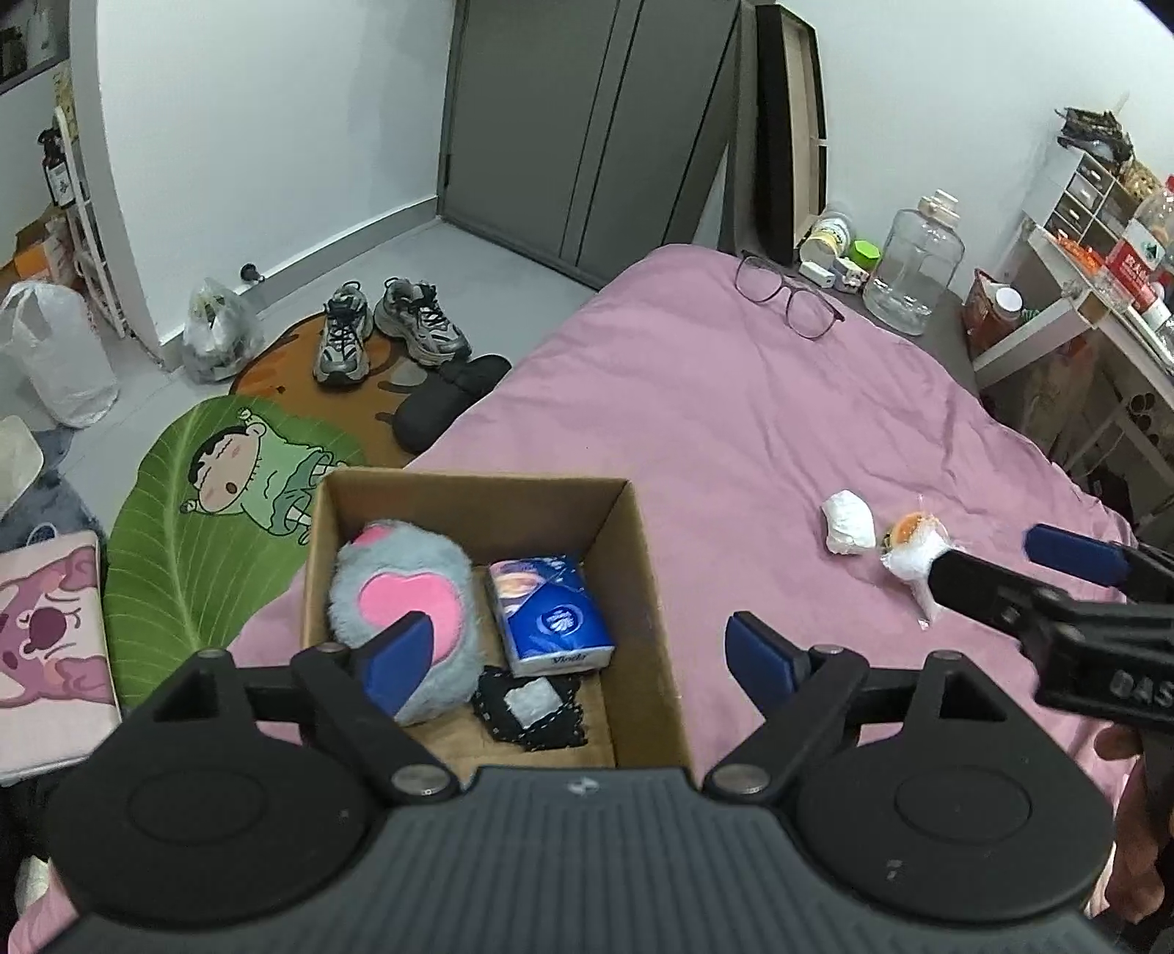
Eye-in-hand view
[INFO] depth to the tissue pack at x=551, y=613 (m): 0.28
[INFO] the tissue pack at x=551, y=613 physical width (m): 0.06
